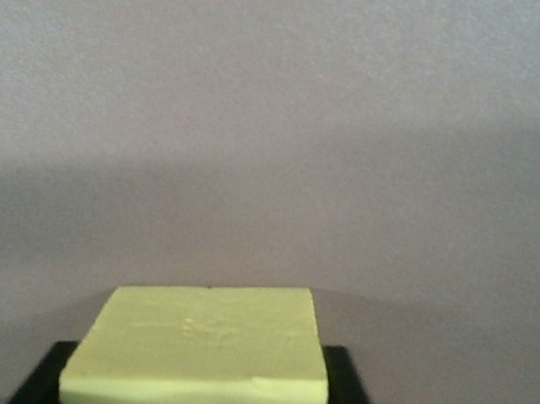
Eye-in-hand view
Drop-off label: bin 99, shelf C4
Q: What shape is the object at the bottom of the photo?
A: It is a rectangular block.
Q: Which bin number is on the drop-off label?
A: Bin 99
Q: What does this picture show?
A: A yellow-green block sits between dark gripper fingers in front of a plain greyish surface.
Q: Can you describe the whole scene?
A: A pale lime block is at the bottom of the view, with dark gripper fingers visible on either side of it. The rest of the view is a plain grey-brown surface with soft bands of shadow across it.
